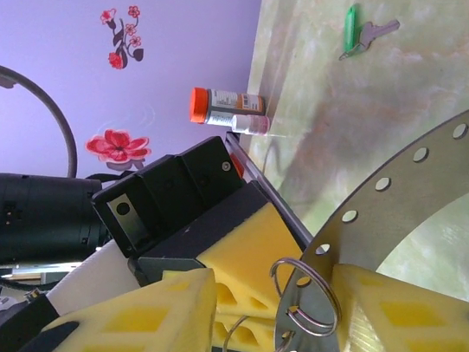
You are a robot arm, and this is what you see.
the orange-capped bottle at 226,107 left/right of gripper - Left.
the orange-capped bottle at 226,107 z distance from camera - 0.49 m.
pre-approach end effector alignment for the key at 367,34 - Right by 0.08 m, up by 0.04 m.
